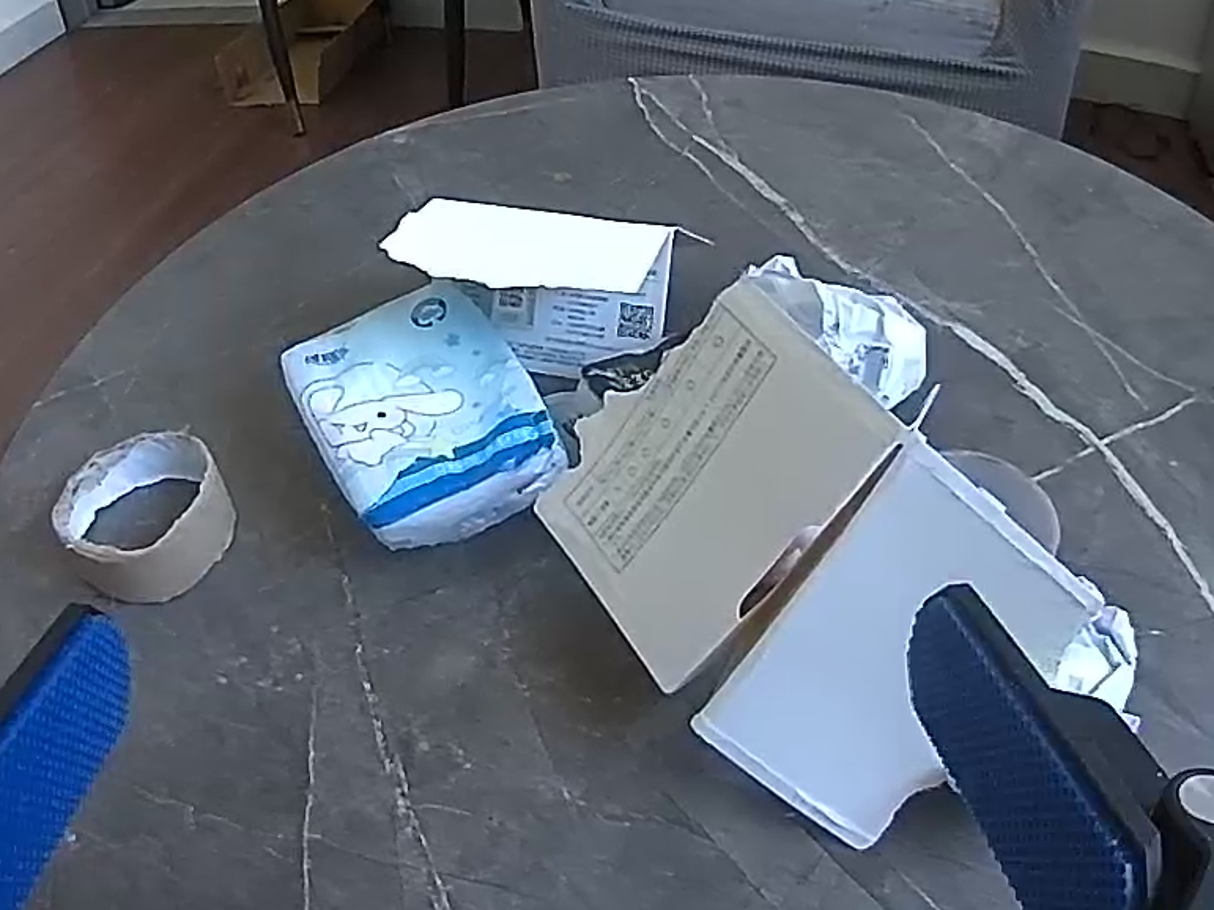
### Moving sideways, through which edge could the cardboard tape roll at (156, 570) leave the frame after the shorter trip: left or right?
left

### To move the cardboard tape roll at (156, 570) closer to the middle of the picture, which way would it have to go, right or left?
right

